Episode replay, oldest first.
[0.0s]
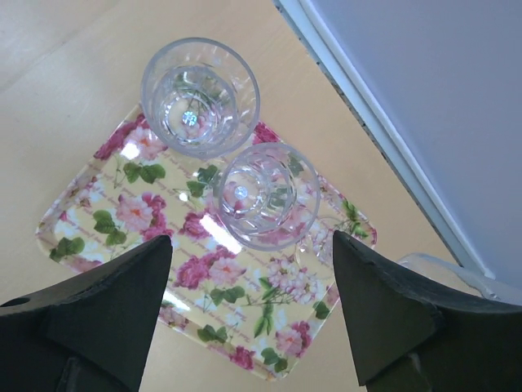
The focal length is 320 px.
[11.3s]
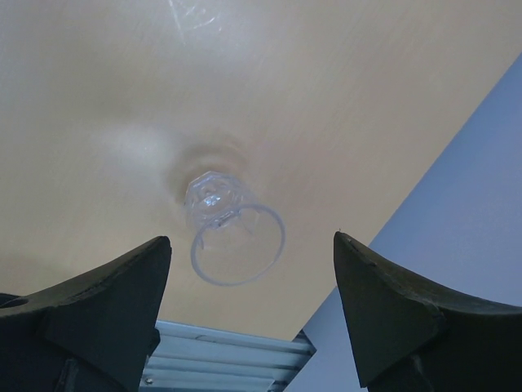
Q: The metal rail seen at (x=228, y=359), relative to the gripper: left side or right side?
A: Left
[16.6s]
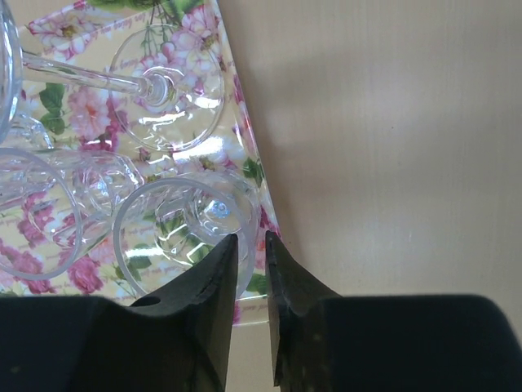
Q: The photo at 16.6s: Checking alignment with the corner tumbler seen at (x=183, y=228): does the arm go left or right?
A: Left
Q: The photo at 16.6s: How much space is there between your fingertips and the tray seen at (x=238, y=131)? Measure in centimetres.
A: 7.3 centimeters
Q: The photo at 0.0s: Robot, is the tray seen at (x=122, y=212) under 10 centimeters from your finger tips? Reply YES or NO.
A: NO
